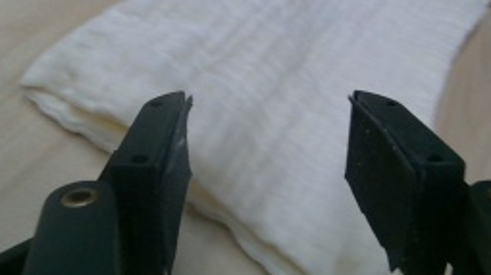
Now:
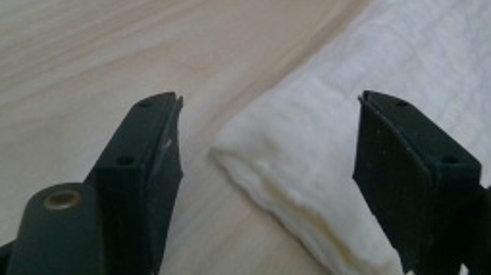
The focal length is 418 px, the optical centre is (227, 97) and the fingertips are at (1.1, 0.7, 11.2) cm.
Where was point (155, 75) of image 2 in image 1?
out of view
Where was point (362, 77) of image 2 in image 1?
[159, 2]
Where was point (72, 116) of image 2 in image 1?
out of view
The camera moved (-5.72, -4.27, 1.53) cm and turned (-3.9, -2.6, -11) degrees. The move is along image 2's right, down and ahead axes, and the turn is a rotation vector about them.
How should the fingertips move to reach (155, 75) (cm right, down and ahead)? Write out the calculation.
Match in image 1: out of view, so can't triangulate
Estimated depth ≈ 14.3 cm
Right of the camera = (x − centre x) × depth / focal length = (155 − 227) × 14.3 / 418 = -2.5 cm
Down from the camera = (y − centre y) × depth / focal length = (75 − 97) × 14.3 / 418 = -0.8 cm
Offset = (right, down, depth) − fingertips = (-2.5, -0.8, 14.3) − (1.1, 0.7, 11.2) = (-3.6, -1.5, 3.1) cm
Would the fingertips close on that exact spot? no
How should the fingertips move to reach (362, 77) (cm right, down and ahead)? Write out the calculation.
Match in image 1: (159, 2)
Lens distortion: small
Corrected for the turn = (159, 2) rotated by (3.9, 2.6, 11) degrees = (199, -37)
Shift in x = 199 − 362 = -163 px
Pixels from centre = 199 − 227 = -28 px
Depth = (focal length × move right − pixels from centre × move ahead) / shift = (418 × (-5.72) − (-28) × 1.53) / (-163) = (-2390.96 − (-42.84)) / (-163) = -2348.12 / (-163) = 14.4 cm
Right of the camera = (x − centre x) × depth / focal length = (362 − 227) × 14.4 / 418 = 4.7 cm
Down from the camera = (y − centre y) × depth / focal length = (77 − 97) × 14.4 / 418 = -0.7 cm
Offset = (right, down, depth) − fingertips = (4.7, -0.7, 14.4) − (1.1, 0.7, 11.2) = (3.6, -1.4, 3.2) cm
Would the fingertips close on that exact spot? no
